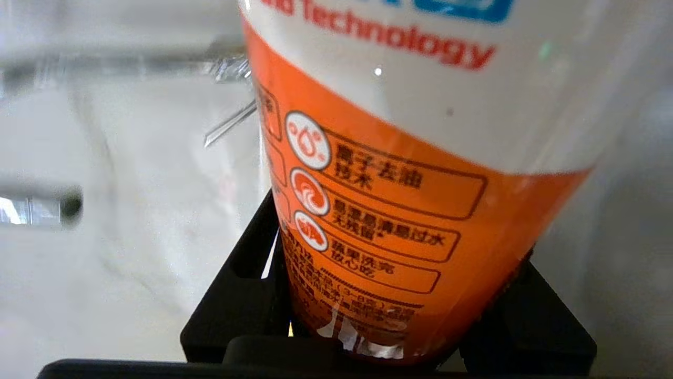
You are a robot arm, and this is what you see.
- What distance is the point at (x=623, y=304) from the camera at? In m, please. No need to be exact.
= 0.31
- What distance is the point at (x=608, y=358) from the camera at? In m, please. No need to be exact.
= 0.32
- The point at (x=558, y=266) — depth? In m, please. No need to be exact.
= 0.36
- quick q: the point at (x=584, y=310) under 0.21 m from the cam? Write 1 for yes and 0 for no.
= 0
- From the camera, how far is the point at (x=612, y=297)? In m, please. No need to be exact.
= 0.31
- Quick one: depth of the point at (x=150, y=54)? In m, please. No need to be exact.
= 0.35
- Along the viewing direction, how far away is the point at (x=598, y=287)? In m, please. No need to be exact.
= 0.32
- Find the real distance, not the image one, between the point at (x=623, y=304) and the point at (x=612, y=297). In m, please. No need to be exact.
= 0.01
